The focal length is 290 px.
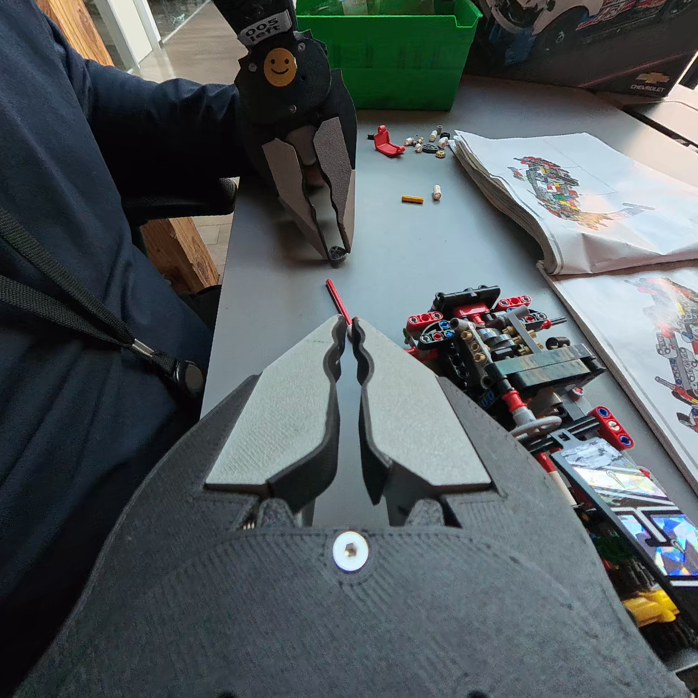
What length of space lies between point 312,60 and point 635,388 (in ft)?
1.062

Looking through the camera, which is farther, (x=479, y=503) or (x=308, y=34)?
(x=308, y=34)

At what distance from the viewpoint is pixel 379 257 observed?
0.269 meters

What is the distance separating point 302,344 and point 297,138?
8.95 inches

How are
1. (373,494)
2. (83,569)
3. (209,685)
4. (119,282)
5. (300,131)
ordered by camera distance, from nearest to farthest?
(209,685) → (373,494) → (83,569) → (119,282) → (300,131)

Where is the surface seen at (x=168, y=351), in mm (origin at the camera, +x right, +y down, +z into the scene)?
(-139, 2, 228)

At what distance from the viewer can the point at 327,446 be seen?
7.3 cm

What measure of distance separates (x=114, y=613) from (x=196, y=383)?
204mm

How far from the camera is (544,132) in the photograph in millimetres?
417

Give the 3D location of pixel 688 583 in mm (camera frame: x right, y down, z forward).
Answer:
(104, 72, 90)

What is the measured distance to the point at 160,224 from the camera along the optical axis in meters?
0.881

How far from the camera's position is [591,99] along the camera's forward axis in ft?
1.610

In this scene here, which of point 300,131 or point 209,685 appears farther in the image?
point 300,131

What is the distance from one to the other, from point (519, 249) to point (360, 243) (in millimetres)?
147

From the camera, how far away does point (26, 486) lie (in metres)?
0.143

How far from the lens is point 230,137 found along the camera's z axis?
30.4 centimetres

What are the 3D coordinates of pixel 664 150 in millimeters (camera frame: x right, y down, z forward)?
(408, -257, 380)

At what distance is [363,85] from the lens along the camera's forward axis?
44.7 cm

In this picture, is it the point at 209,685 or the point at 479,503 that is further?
the point at 479,503

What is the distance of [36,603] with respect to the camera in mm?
157

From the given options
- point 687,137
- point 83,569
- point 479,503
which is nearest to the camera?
point 479,503

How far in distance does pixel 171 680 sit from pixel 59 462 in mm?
175

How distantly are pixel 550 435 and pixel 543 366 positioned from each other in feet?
0.104
